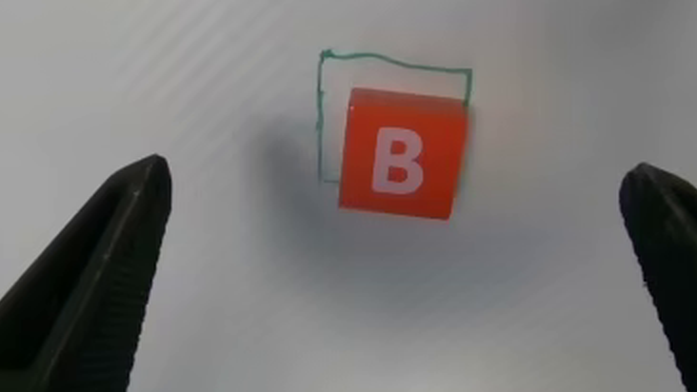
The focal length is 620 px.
Report the depth value at the spot at pixel (265, 84). Answer in a sentence.
Its depth is about 165 mm.
What is the distance between the camera and the spot at pixel (105, 290)? Tell me briefly.
Approximately 90 mm.
Looking at this photo, what's the depth of the spot at pixel (347, 297)? Tell me briefly.
191 mm.
Is it the case that the spot at pixel (305, 48) lies farther from the camera than the spot at pixel (29, 324)?
Yes.
The spot at pixel (530, 109) closer than the spot at pixel (585, 375)?
Yes.
